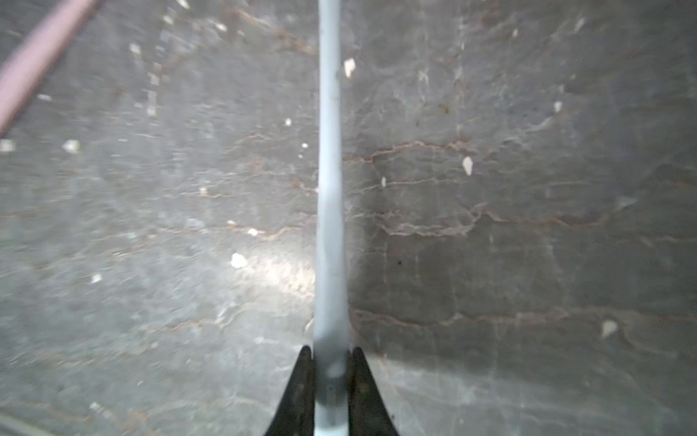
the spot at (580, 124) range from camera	8 centimeters
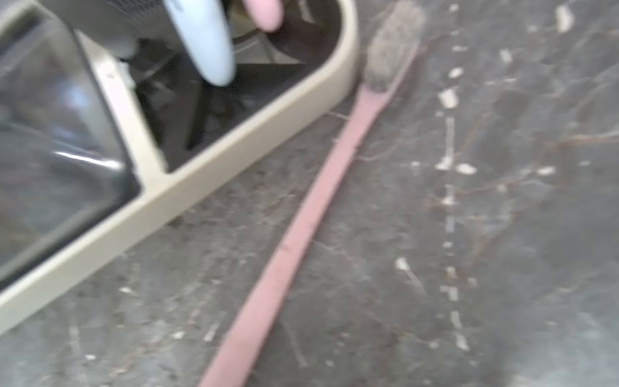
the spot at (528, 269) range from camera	9 centimeters
